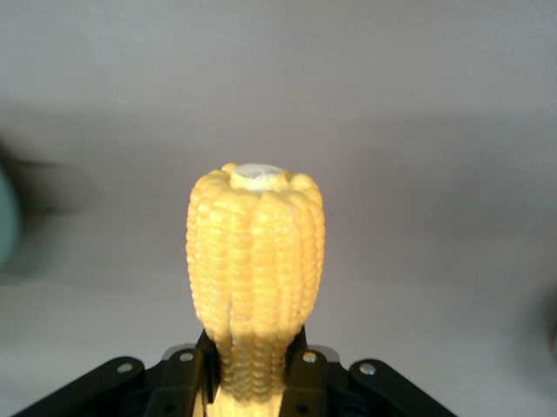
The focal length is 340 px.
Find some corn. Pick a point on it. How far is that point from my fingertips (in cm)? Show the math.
Where the fingertips would meet: pixel (258, 332), depth ~ 16.4 cm
Corn: pixel (256, 234), depth ~ 12.1 cm
Ahead = object depth - fingertip depth = 12.1 - 16.4 = -4.3 cm
Right of the fingertips ~ 0.2 cm
Down from the fingertips ~ -5.1 cm
Total distance = sqrt(ahead**2 + right**2 + down**2) = sqrt((-4.3)**2 + 0.2**2 + (-5.1)**2) = 6.7 cm
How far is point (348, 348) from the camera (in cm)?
48.9
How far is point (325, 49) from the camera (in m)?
0.337
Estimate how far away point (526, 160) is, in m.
0.360
